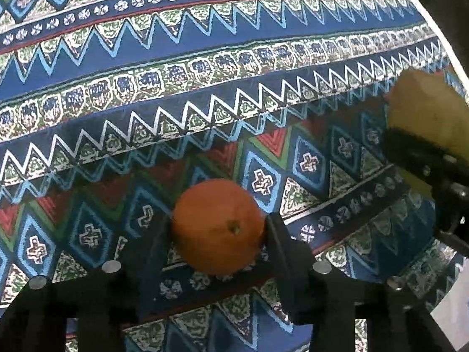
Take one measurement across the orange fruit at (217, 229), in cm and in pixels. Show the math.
Physical span ≈ 4.5 cm
Edge pixels: (217, 178), (217, 275)
Span in pixels = 275 - 178 = 97 px
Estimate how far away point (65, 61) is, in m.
0.156
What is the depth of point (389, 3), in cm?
23.6
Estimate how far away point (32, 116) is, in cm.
13.9
